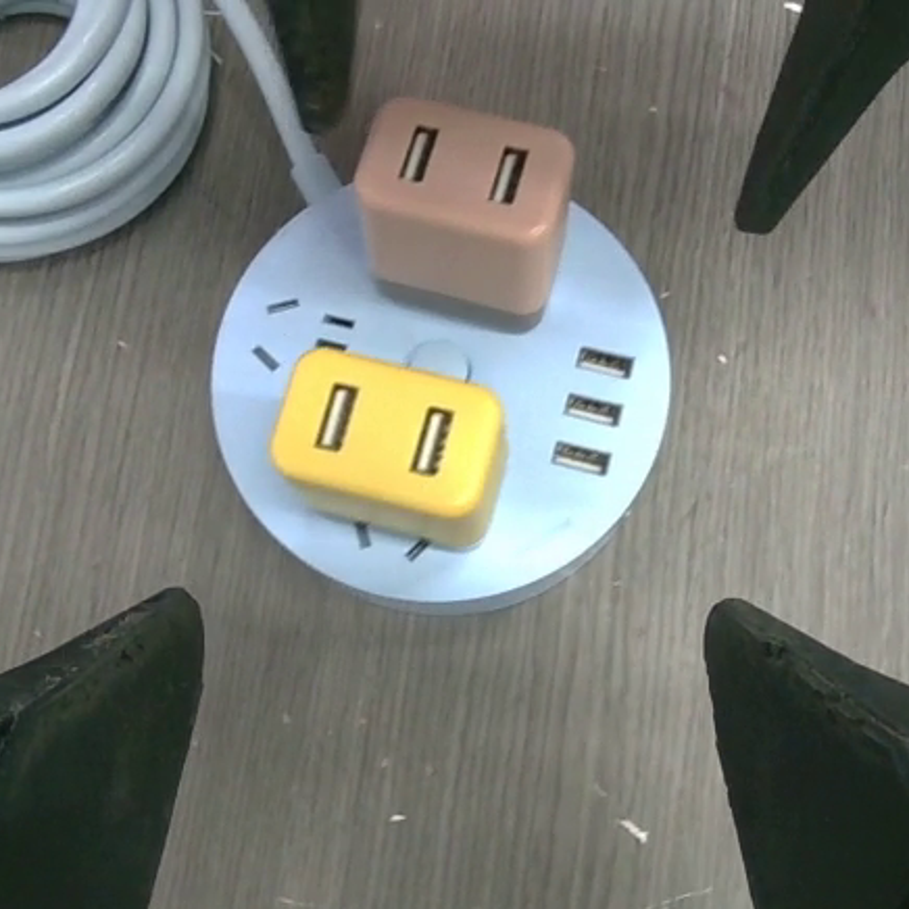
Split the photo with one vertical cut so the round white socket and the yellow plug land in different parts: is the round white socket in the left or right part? right
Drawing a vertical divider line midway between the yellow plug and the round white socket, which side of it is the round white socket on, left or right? right
